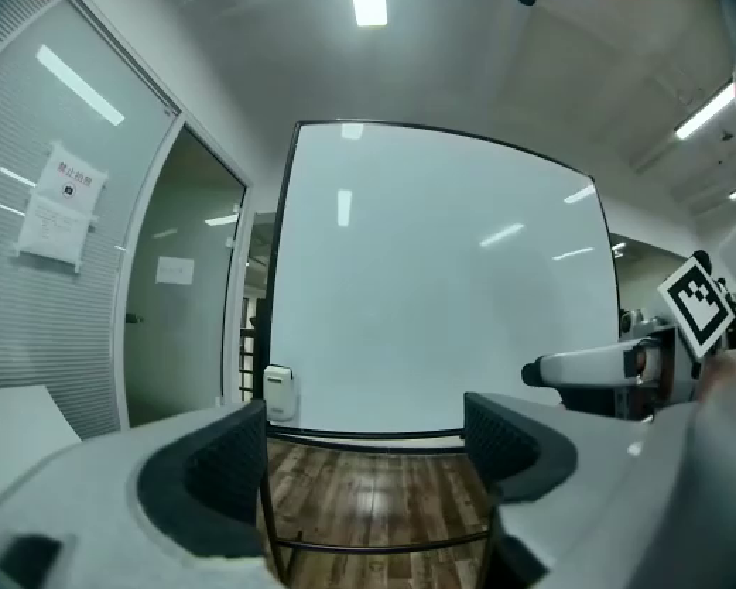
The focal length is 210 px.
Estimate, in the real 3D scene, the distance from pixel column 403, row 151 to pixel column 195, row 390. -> 78.4 inches
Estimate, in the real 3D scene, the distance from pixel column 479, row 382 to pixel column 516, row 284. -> 10.6 inches
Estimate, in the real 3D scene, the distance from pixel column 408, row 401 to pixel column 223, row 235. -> 72.8 inches
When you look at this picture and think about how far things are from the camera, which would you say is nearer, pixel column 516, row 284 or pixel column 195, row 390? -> pixel column 516, row 284
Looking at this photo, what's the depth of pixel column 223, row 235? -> 60.7 inches
